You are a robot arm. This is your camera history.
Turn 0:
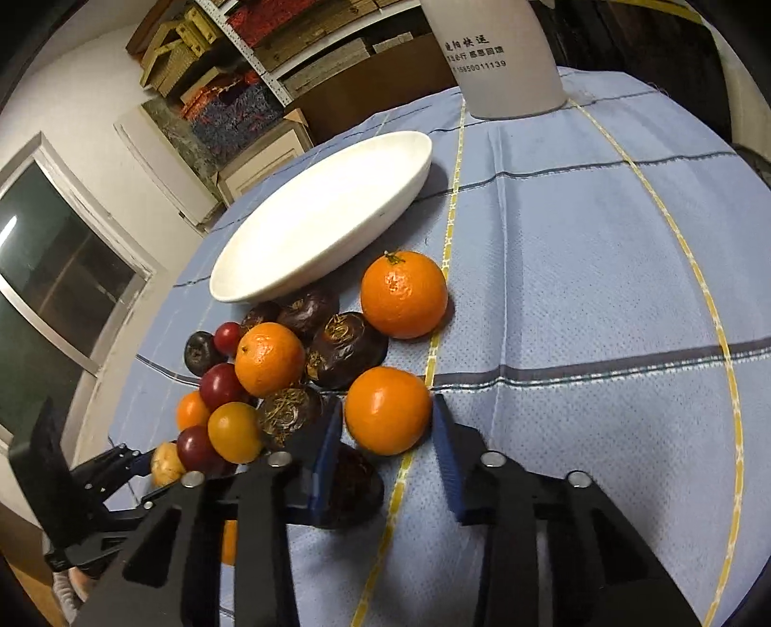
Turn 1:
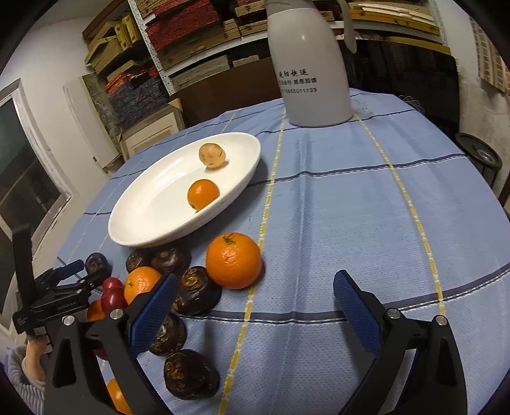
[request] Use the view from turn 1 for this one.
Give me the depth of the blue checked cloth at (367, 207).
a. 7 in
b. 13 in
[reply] a
